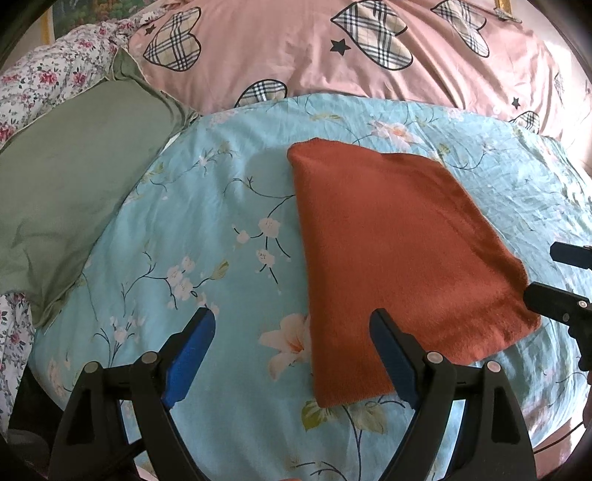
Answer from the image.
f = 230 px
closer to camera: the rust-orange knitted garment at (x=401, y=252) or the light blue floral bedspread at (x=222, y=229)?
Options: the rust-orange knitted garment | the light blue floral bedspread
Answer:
the rust-orange knitted garment
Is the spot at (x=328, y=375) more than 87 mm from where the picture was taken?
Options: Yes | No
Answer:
Yes
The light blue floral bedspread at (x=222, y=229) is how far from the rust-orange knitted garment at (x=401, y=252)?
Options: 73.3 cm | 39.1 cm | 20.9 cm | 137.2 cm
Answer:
20.9 cm
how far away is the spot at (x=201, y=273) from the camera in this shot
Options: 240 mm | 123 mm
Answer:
240 mm
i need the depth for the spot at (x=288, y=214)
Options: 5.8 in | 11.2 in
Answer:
11.2 in
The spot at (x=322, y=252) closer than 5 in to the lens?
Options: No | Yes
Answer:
No
